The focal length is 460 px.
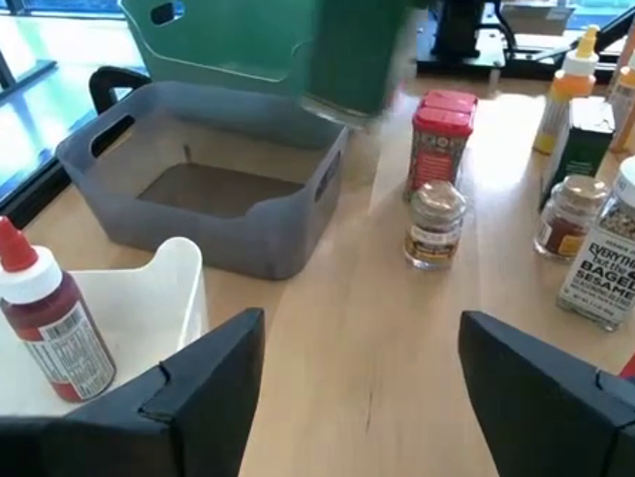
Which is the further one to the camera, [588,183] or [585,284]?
[588,183]

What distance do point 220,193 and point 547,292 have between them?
287 mm

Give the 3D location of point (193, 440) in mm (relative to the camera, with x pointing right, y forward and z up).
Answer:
(-17, 64, -28)

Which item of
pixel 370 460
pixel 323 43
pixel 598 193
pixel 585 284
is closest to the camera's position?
pixel 323 43

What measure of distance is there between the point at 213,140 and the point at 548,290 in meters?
0.325

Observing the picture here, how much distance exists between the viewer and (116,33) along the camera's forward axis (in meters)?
3.343

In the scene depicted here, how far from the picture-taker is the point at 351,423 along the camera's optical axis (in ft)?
0.863

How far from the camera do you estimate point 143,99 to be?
0.416 meters

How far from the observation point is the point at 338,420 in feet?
0.868

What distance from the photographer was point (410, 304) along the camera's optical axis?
0.329 m

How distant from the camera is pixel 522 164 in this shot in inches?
18.16

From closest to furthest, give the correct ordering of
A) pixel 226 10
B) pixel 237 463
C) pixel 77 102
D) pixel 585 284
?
pixel 237 463, pixel 585 284, pixel 226 10, pixel 77 102

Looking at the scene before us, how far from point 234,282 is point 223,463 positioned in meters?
0.273

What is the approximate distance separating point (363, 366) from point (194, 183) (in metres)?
0.249

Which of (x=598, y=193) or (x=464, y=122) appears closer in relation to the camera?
(x=598, y=193)

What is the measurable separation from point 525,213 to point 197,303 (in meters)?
0.299

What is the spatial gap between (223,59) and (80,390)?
1.600 feet

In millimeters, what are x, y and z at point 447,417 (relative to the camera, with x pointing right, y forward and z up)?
(75, 264, -104)

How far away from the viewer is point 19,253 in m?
0.213

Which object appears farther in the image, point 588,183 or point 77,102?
point 77,102

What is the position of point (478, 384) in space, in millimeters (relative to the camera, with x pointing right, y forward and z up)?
(33, 93, -30)

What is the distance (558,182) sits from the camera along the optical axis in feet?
1.244

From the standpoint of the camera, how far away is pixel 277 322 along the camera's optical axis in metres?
0.319
